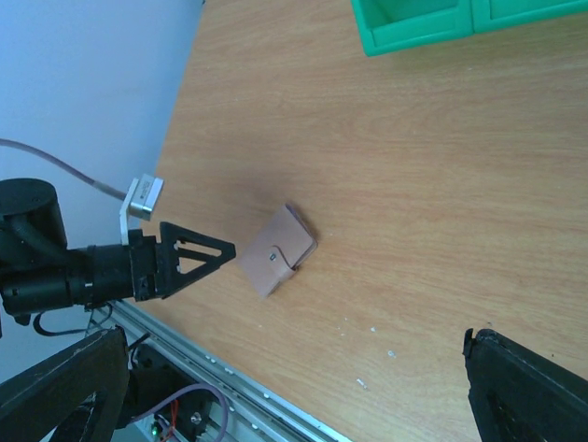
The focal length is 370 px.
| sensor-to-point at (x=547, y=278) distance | 29.7 cm. |
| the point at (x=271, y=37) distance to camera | 59.8 cm. |
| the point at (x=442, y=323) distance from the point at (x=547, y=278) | 9.4 cm. |
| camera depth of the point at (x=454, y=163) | 36.4 cm. |
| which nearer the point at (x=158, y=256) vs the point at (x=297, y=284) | The point at (x=158, y=256). |
